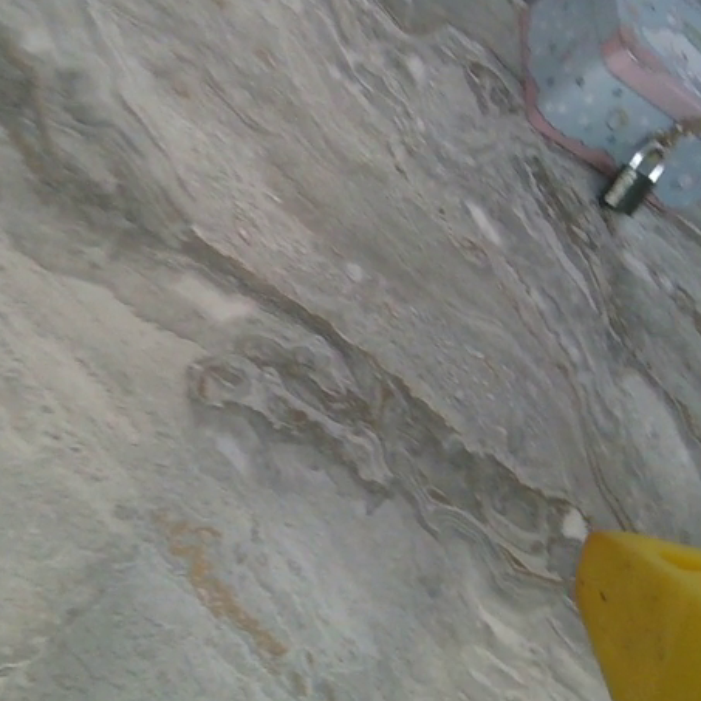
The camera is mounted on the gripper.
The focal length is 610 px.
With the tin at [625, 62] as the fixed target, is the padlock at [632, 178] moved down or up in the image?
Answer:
Up
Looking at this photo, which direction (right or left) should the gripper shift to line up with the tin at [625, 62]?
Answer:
Right
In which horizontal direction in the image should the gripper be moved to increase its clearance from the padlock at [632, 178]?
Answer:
Left
